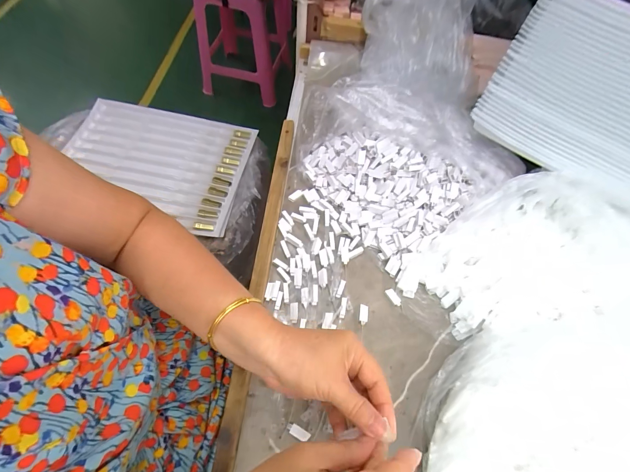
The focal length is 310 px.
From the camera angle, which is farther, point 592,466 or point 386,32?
point 386,32

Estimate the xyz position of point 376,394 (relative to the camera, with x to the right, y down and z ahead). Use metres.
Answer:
(0.051, 0.131, 0.259)

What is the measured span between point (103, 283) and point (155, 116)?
2.288 ft

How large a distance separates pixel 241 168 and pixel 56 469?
612 millimetres

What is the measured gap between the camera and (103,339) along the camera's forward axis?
0.789 ft

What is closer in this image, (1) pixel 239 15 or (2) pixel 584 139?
(2) pixel 584 139

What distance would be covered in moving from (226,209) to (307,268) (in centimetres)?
34.3

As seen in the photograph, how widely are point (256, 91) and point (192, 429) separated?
1.516m

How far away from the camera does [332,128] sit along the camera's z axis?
1.578 feet

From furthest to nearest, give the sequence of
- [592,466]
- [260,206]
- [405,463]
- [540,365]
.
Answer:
1. [260,206]
2. [540,365]
3. [592,466]
4. [405,463]

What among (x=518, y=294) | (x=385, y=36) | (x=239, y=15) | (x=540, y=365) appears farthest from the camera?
(x=239, y=15)

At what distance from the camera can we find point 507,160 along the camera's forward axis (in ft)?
1.514

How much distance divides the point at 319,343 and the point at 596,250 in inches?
14.44

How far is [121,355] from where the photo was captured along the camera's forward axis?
0.265 m

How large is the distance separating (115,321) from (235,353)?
100mm

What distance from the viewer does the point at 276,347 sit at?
0.251m

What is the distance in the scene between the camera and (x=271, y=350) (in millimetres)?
250

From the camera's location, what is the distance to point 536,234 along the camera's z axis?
410mm

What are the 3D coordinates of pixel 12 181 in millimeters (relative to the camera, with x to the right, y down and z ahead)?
(-193, -35, 199)

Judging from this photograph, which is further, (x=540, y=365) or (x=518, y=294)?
(x=518, y=294)

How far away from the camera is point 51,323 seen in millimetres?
197

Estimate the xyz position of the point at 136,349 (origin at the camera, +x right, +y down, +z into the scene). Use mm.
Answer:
(-164, 104, 288)

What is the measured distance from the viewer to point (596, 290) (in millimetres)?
361
